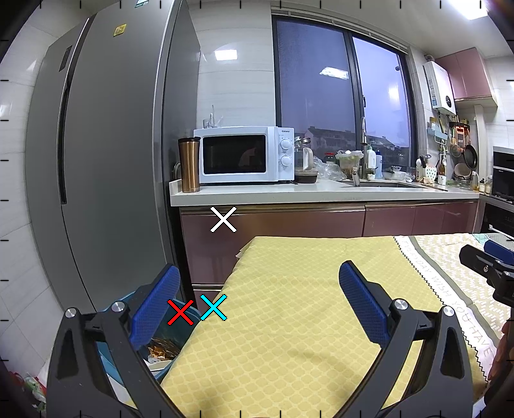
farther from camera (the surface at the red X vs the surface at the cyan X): The surface at the red X
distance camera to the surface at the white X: 27.0 inches
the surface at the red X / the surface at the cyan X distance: 4.8 inches
